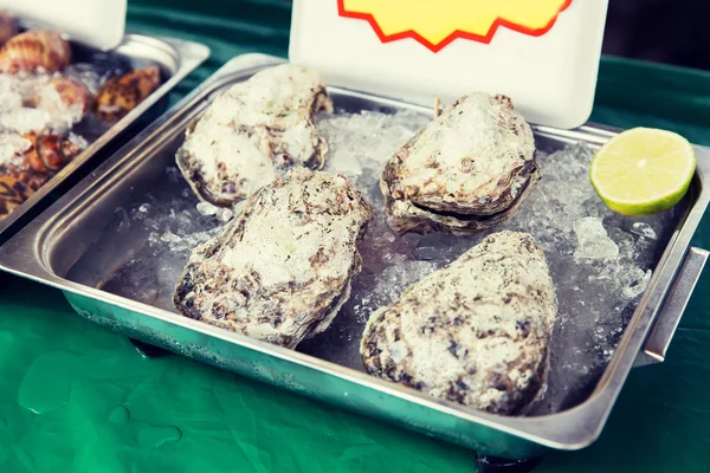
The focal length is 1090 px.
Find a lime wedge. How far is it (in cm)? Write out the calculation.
Position in the image: (643, 170)
Edge pixels: (592, 185), (694, 157)
Apparent size = √((694 − 592)² + (185 − 157)²) = 106 px
Real size ≈ 5.6 cm
Distance from the camera = focal length × real size ÷ apparent size = 1090 × 5.6 ÷ 106 = 57.6 cm
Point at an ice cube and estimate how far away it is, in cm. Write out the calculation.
Position in the image: (593, 240)
Edge pixels: (576, 221), (610, 258)
Apparent size = √((610 − 576)² + (258 − 221)²) = 50 px
Real size ≈ 2.6 cm
Distance from the camera = focal length × real size ÷ apparent size = 1090 × 2.6 ÷ 50 = 56.7 cm
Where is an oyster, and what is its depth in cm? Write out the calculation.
Position in the image: (281, 259)
Edge pixels: (202, 321), (359, 193)
Apparent size = √((359 − 202)² + (321 − 193)²) = 203 px
Real size ≈ 9.7 cm
Distance from the camera = focal length × real size ÷ apparent size = 1090 × 9.7 ÷ 203 = 52.1 cm
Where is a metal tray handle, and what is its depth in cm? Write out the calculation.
Position in the image: (672, 308)
Edge pixels: (645, 364), (701, 250)
Apparent size = √((701 − 645)² + (364 − 250)²) = 127 px
Real size ≈ 6.0 cm
Distance from the camera = focal length × real size ÷ apparent size = 1090 × 6.0 ÷ 127 = 51.5 cm
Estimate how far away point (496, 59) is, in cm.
61.5
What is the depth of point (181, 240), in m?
0.602
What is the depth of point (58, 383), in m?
0.568
